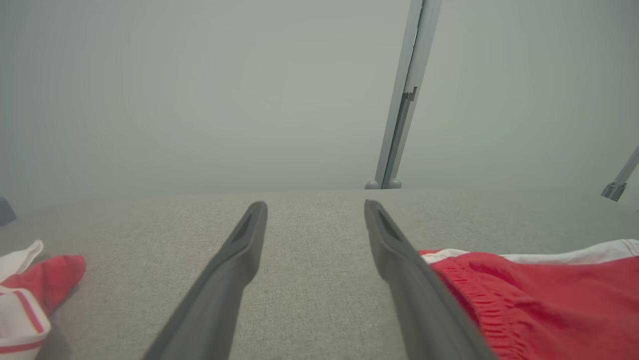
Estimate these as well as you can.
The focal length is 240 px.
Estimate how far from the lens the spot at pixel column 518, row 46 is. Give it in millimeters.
Depth: 599 millimeters.
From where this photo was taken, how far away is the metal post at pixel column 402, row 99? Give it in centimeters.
About 63.8 centimeters from the camera.
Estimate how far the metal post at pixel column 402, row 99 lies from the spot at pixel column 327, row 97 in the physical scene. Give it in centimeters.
Best guess: 20.6 centimeters.
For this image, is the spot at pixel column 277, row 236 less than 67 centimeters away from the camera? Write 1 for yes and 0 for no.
1
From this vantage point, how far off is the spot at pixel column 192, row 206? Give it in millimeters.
The depth is 338 millimeters.
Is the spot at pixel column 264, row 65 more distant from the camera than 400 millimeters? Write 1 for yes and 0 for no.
1
